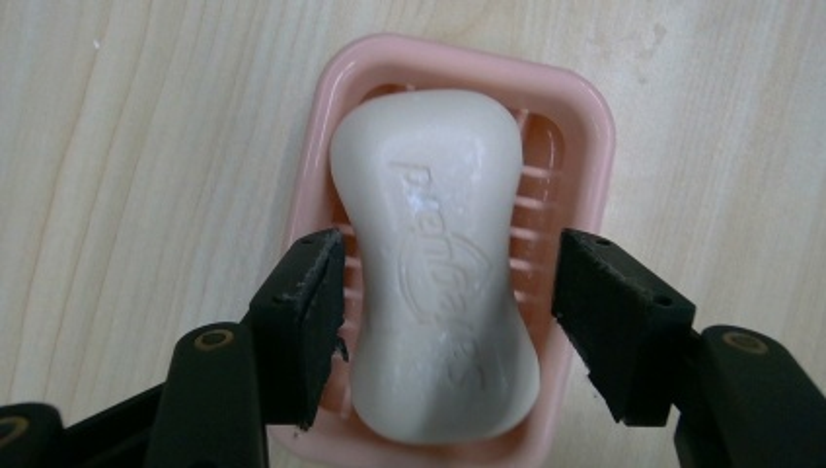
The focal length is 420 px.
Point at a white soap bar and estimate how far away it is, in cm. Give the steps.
Location: (425, 151)
Edge pixels: (421, 91), (449, 441)
Size in pixels = √((449 - 421)² + (441 - 91)²) = 351 px
Physical size ≈ 9.0 cm
Distance from the camera = focal length · physical size / size in pixels = 420 · 9.0 / 351 = 10.8 cm
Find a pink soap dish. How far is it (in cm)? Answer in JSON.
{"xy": [388, 63], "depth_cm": 11.9}
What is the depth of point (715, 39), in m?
0.147
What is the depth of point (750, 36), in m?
0.147
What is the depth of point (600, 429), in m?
0.151
